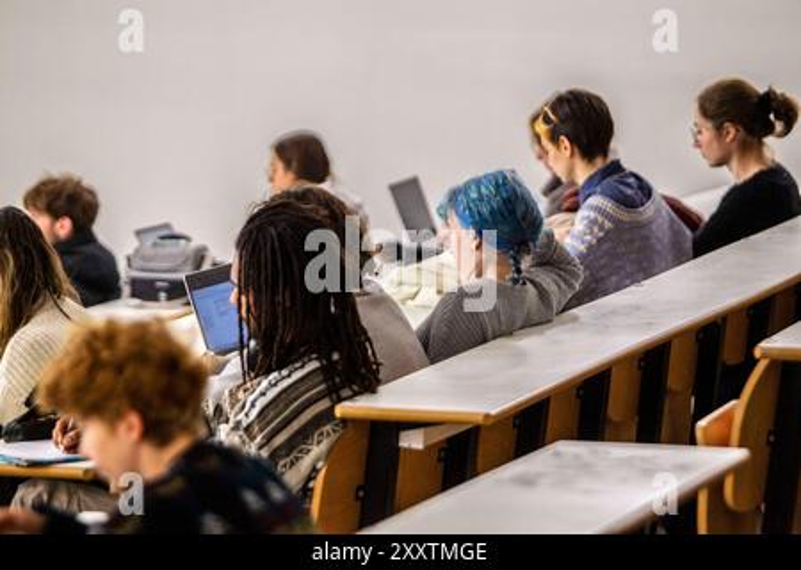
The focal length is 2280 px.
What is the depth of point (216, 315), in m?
6.51
